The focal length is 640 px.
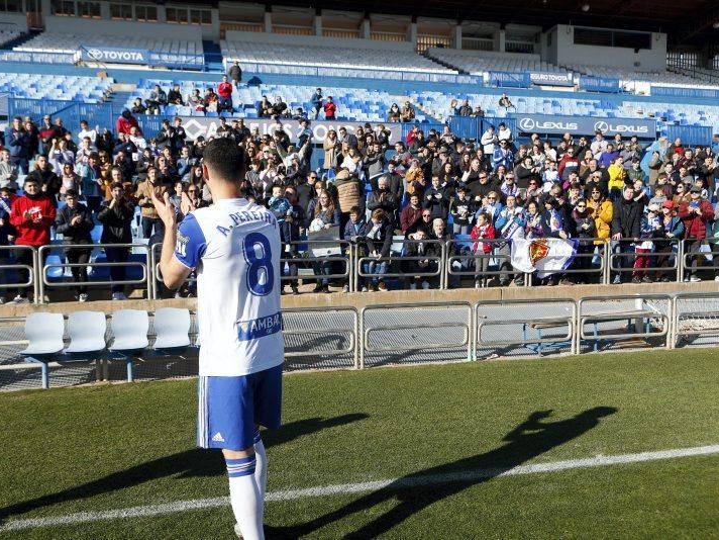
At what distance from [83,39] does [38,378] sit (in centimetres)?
2931

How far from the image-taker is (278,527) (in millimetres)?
3965

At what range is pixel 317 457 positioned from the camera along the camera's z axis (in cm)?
506

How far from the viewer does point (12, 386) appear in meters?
7.24

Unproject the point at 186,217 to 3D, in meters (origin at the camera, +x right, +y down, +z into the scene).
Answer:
(-0.89, -0.27, 3.24)

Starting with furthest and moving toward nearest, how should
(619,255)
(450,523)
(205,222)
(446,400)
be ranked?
(619,255) → (446,400) → (450,523) → (205,222)

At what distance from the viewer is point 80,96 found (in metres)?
21.5

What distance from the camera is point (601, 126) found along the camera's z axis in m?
22.9

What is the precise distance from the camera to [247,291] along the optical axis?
132 inches

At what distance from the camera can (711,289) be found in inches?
506

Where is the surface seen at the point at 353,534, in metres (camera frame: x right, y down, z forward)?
(-0.03, 1.61, 3.88)

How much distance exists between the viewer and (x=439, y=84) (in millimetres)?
25853

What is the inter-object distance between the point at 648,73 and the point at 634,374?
3927 centimetres

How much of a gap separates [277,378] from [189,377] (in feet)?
14.0

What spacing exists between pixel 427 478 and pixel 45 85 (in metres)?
22.0

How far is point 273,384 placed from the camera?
354cm

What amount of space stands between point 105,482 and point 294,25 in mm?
37750

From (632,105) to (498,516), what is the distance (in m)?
26.1

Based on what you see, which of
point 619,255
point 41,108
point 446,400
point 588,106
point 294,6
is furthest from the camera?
point 294,6

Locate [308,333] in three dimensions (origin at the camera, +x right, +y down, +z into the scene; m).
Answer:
(-0.64, 0.79, 7.99)

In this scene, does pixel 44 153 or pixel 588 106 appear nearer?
pixel 44 153

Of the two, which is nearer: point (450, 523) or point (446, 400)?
point (450, 523)

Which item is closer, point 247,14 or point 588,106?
point 588,106
